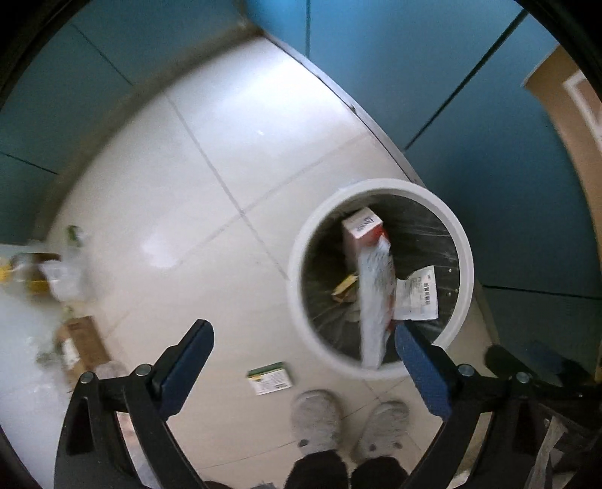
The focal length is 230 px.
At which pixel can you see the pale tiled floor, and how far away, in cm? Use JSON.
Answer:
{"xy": [211, 181], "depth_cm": 52.2}

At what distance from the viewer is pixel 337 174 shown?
20.27 inches

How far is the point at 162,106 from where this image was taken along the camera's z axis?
53.1 cm

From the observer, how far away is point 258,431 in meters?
0.501

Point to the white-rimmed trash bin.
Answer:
(380, 278)

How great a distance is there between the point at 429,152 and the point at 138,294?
754 mm

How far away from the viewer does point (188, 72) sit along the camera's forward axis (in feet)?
1.741

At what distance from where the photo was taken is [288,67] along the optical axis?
0.520m

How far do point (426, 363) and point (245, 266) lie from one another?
474 mm

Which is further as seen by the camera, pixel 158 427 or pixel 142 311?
pixel 142 311

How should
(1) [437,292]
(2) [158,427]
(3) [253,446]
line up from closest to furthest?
1. (2) [158,427]
2. (1) [437,292]
3. (3) [253,446]

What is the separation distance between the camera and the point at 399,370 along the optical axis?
242mm

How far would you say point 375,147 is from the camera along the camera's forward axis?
1.675 feet

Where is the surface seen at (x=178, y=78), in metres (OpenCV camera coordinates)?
(-0.426, -0.605, 0.528)

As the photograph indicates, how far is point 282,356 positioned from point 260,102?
2.151 ft

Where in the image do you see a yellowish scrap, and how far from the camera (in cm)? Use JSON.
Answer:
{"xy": [344, 288], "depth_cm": 35.5}

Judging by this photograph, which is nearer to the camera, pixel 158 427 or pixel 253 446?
pixel 158 427

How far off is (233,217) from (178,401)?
1.590ft

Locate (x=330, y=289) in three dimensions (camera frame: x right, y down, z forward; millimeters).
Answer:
(44, 55, 362)

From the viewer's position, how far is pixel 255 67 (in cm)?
52.4
